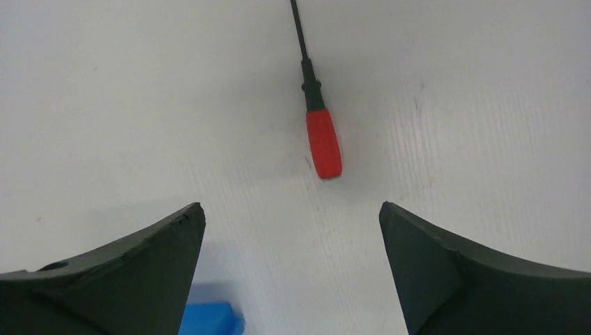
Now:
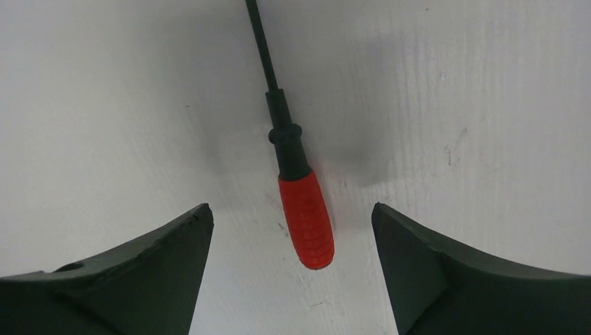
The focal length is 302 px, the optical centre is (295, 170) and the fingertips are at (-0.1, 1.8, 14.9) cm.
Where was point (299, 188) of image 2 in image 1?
[319, 117]
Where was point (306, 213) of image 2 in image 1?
[323, 134]
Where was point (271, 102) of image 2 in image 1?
[303, 67]
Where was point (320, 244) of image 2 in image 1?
[332, 159]
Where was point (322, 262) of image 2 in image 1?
[333, 172]
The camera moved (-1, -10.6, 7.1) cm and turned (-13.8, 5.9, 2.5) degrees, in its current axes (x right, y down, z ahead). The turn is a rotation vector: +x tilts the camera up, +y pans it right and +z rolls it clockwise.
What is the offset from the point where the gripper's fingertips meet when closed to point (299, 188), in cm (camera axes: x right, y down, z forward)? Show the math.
Match in image 1: (319, 117)
Lens distortion: small
With the camera's turn undone = (319, 117) rotated by (13.8, -5.9, -2.5) degrees = (284, 37)
Parallax in y = 37 - 188 = -151 px
Pixels from centre = 37 - 170 = -133 px
Depth = (focal length * move down - pixels from centre * move ahead) / parallax = (302 * (-10.6) - (-133) * 7.1) / (-151) = (-3201.2 - (-944.3)) / (-151) = -2256.9 / (-151) = 14.9 cm
Right of the camera = (x - centre x) * depth / focal length = (299 - 295) * 14.9 / 302 = 0.2 cm
Down from the camera = (y - centre y) * depth / focal length = (188 - 170) * 14.9 / 302 = 0.9 cm
Offset = (right, down, depth) - fingertips = (0.2, 0.9, 14.9) - (-0.1, 1.8, 14.9) = (0.3, -0.9, 0.0) cm
Would the fingertips close on that exact spot? maybe
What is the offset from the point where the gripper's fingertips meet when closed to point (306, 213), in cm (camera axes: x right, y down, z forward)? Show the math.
Match in image 1: (323, 134)
Lens distortion: small
With the camera's turn undone = (323, 134) rotated by (13.8, -5.9, -2.5) degrees = (289, 56)
Parallax in y = 56 - 213 = -157 px
Pixels from centre = 56 - 170 = -114 px
Depth = (focal length * move down - pixels from centre * move ahead) / parallax = (302 * (-10.6) - (-114) * 7.1) / (-157) = (-3201.2 - (-809.4)) / (-157) = -2391.8 / (-157) = 15.2 cm
Right of the camera = (x - centre x) * depth / focal length = (306 - 295) * 15.2 / 302 = 0.6 cm
Down from the camera = (y - centre y) * depth / focal length = (213 - 170) * 15.2 / 302 = 2.2 cm
Offset = (right, down, depth) - fingertips = (0.6, 2.2, 15.2) - (-0.1, 1.8, 14.9) = (0.7, 0.4, 0.3) cm
Would the fingertips close on that exact spot? yes
